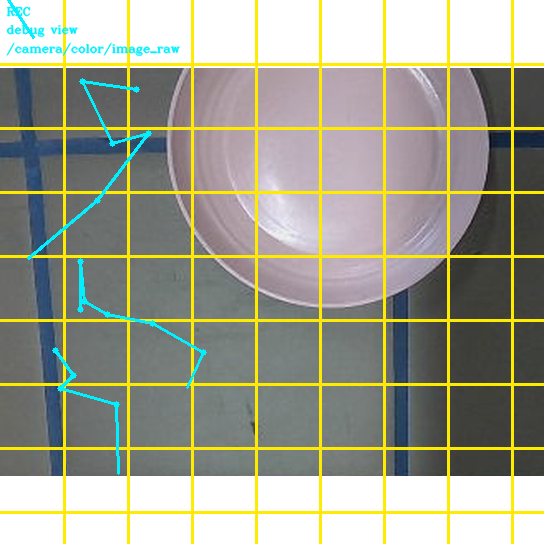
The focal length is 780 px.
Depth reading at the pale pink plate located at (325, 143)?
about 20.0 in
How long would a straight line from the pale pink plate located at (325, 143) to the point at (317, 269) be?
about 3.3 in
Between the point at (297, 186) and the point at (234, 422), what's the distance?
about 6.8 in
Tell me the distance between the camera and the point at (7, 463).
about 23.1 in
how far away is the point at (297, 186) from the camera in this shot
about 20.3 in
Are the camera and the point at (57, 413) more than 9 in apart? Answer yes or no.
yes
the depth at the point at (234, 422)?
about 21.9 in
